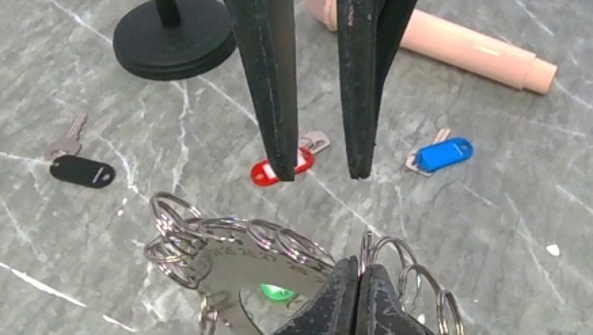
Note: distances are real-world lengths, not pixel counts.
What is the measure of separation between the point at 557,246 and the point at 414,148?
0.132m

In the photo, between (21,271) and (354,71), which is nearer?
(354,71)

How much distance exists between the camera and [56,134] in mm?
504

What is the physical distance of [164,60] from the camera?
53.2 cm

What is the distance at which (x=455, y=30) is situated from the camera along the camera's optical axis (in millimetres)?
494

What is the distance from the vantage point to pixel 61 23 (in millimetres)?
606

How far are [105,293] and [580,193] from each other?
337 millimetres

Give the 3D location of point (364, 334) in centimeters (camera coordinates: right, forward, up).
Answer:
(1.1, 9.4, -2.7)

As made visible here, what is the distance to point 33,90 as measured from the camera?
54.4cm

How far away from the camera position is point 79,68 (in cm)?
55.8

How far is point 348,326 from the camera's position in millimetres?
99

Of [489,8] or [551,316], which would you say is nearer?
[551,316]

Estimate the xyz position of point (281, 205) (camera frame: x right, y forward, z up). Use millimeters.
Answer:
(-9, 430, -28)

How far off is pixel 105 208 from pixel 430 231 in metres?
0.234

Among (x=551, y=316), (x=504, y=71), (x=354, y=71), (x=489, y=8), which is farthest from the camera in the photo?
(x=489, y=8)

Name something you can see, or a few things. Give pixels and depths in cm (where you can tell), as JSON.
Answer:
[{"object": "keyring", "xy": [221, 257]}, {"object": "black round-based stand", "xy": [174, 35], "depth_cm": 54.8}, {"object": "black tag", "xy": [82, 171], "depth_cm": 46.8}]

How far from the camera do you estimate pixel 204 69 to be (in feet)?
1.758
